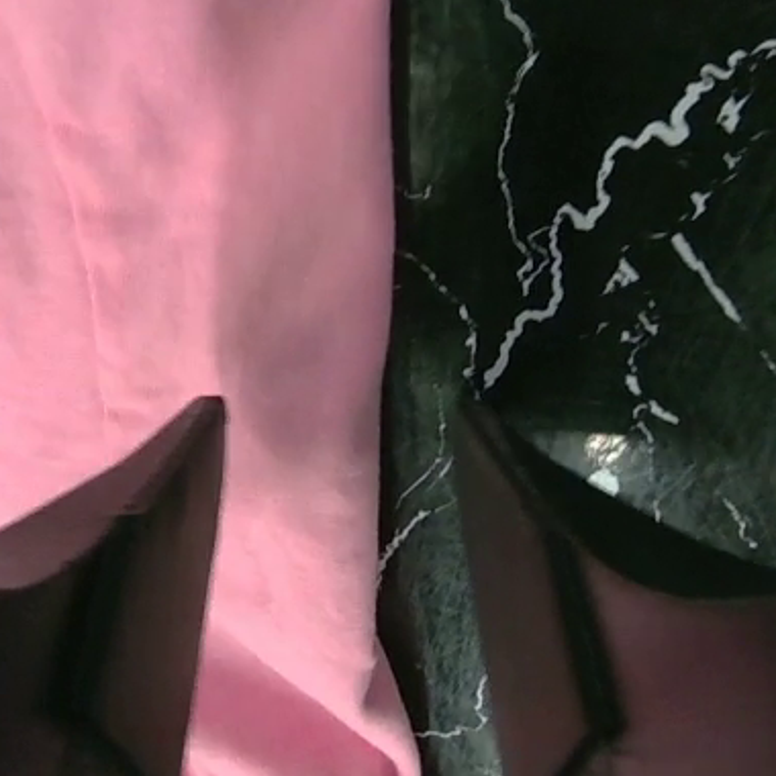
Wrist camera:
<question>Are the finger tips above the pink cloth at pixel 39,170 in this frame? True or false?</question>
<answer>False</answer>
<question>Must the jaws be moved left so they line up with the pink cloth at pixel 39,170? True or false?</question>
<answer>True</answer>
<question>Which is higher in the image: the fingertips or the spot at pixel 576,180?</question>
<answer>The spot at pixel 576,180</answer>
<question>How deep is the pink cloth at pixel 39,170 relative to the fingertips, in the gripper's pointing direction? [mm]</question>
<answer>27 mm</answer>
